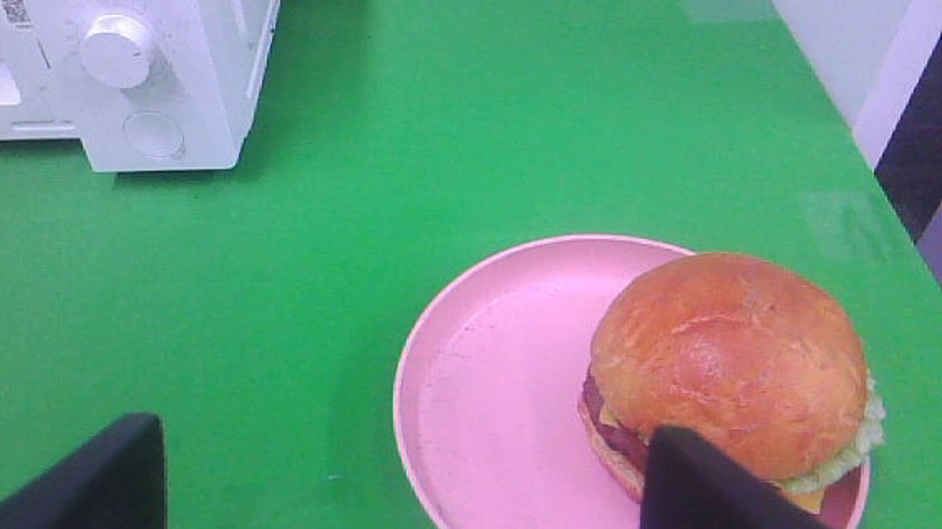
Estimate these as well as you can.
| camera range to the pink plate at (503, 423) | 393 millimeters |
| sideways offset of the pink plate from fingertips | Right by 48 millimeters |
| jaw tips to the burger forward along the approach axis | 153 millimeters |
| side offset from the fingertips to the burger | Right by 113 millimeters |
